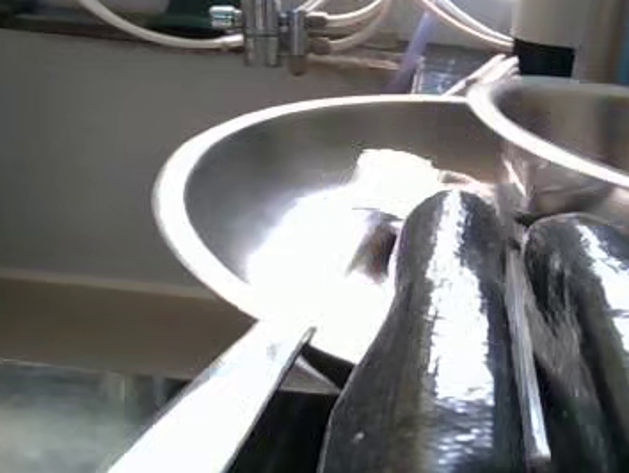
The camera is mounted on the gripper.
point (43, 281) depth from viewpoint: 66 cm
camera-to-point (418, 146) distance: 24 cm
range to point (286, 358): 12 cm
